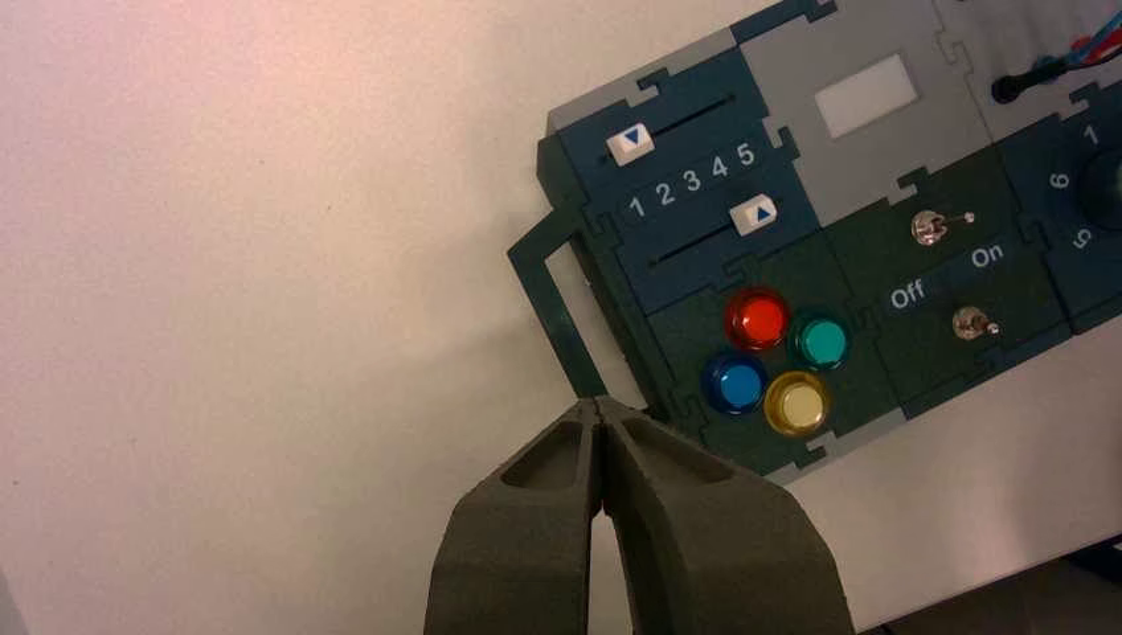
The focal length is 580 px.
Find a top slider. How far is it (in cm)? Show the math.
Location: (631, 144)
Edges: (611, 154), (649, 135)
Apparent size = √((649 − 611)² + (154 − 135)²) = 42 px
True size ≈ 1.9 cm
Distance from the camera = focal length × true size / apparent size = 580 × 1.9 / 42 = 26.2 cm
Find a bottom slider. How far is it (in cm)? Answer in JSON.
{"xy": [753, 216], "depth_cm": 26.7}
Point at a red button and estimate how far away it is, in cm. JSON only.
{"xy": [760, 319], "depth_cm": 27.4}
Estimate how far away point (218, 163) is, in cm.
35.0
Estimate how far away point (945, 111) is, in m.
0.285
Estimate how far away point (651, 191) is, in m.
0.278
